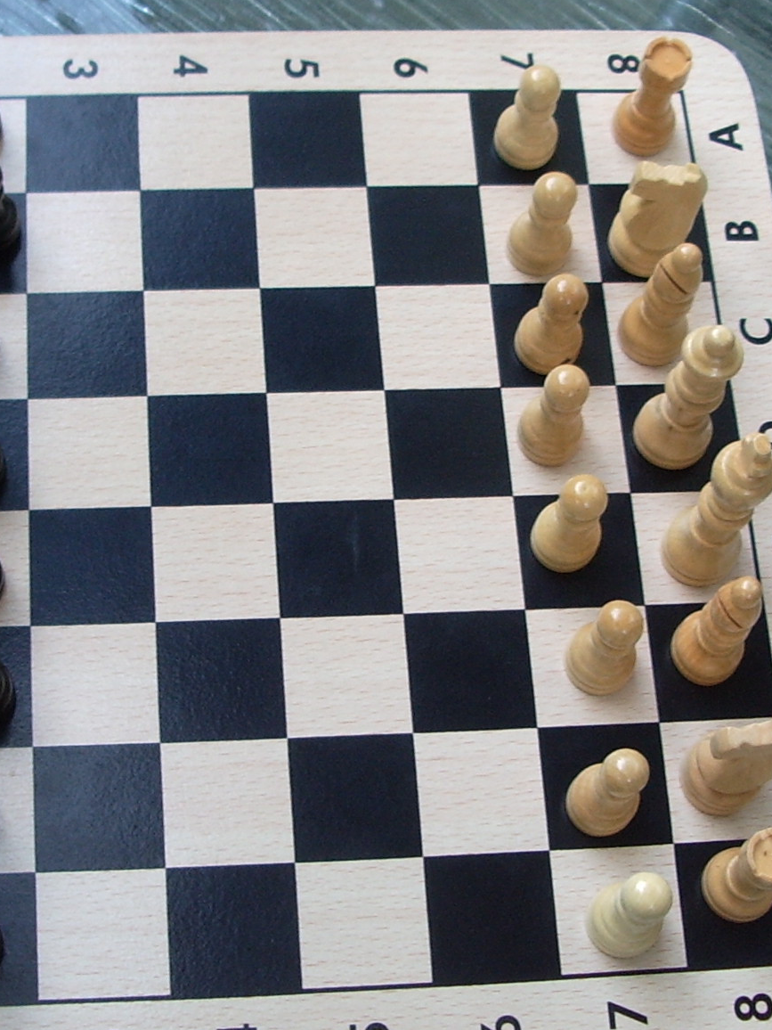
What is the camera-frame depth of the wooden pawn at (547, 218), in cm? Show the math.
Opposite edges: (548, 172), (536, 276)
Actual size parallel to the image plane ~ 2.9 cm
Size in the image = sqrt((548 - 536)**2 + (276 - 172)**2) = 105 px
Focal length ~ 2070 px
Depth = focal length * actual size / size in the image = 2070 * 2.9 / 105 = 57.2 cm
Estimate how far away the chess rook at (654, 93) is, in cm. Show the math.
Opposite edges: (671, 35), (634, 156)
Actual size parallel to the image plane ~ 3.6 cm
Size in the image = sqrt((671 - 634)**2 + (156 - 35)**2) = 127 px
Depth = focal length * actual size / size in the image = 2070 * 3.6 / 127 = 58.7 cm
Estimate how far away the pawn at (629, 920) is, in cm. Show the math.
Opposite edges: (587, 910), (669, 910)
Actual size parallel to the image plane ~ 2.0 cm
Size in the image = 669 - 587 = 82 px
Depth = focal length * actual size / size in the image = 2070 * 2.0 / 82 = 50.5 cm
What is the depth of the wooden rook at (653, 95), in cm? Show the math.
Opposite edges: (686, 42), (630, 153)
Actual size parallel to the image plane ~ 3.6 cm
Size in the image = sqrt((686 - 630)**2 + (153 - 42)**2) = 124 px
Depth = focal length * actual size / size in the image = 2070 * 3.6 / 124 = 60.1 cm
